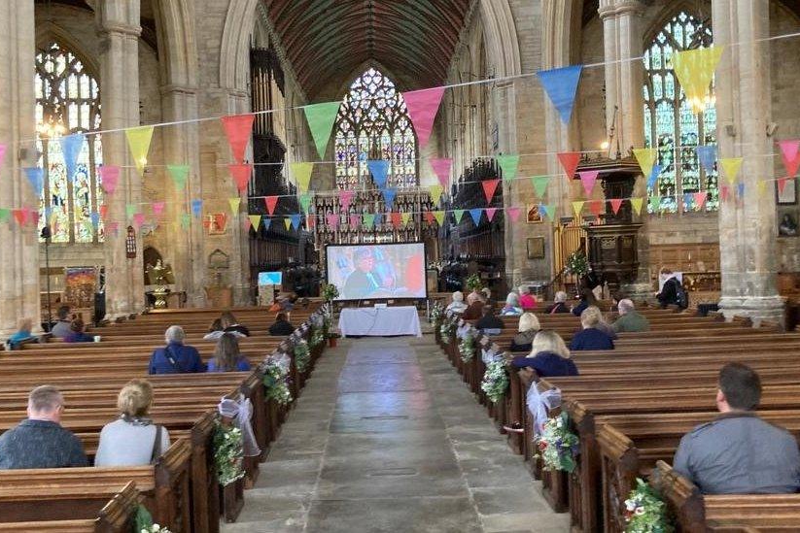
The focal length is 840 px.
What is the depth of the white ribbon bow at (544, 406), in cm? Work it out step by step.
Opposite edges: (560, 390), (532, 436)
True size ≈ 36.9 cm
Size in the image = √((560 - 532)² + (436 - 390)²) = 54 px
Distance from the camera = focal length × true size / size in the image = 840 × 36.9 / 54 = 574.0 cm
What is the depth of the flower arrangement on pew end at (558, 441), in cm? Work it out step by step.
Opposite edges: (562, 411), (562, 471)
True size ≈ 36.8 cm
Size in the image = 471 - 411 = 60 px
Distance from the camera = focal length × true size / size in the image = 840 × 36.8 / 60 = 515.2 cm
